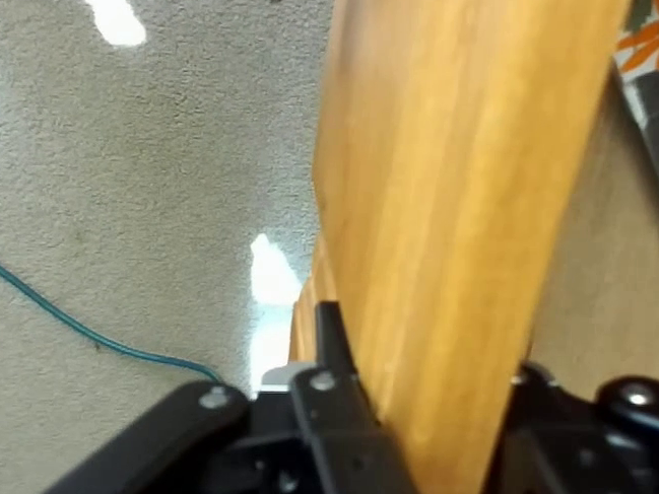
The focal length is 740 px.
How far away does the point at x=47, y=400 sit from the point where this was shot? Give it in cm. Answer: about 91.5 centimetres
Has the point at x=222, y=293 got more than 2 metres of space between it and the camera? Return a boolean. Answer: false
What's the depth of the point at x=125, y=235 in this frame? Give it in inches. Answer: about 32.8 inches
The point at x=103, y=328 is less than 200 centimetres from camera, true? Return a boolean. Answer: true
